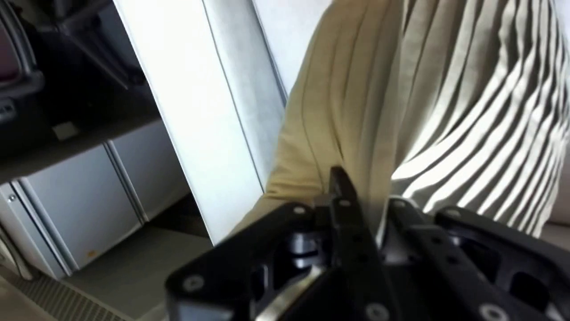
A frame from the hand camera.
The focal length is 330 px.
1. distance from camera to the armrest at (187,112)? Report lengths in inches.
24.0 inches
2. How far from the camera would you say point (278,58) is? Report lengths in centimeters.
58.6 centimeters
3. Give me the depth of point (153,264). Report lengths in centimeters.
118.7 centimeters
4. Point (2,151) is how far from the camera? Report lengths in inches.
52.0 inches
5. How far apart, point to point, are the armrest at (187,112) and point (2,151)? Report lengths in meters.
1.199 meters
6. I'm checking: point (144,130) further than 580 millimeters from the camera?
yep
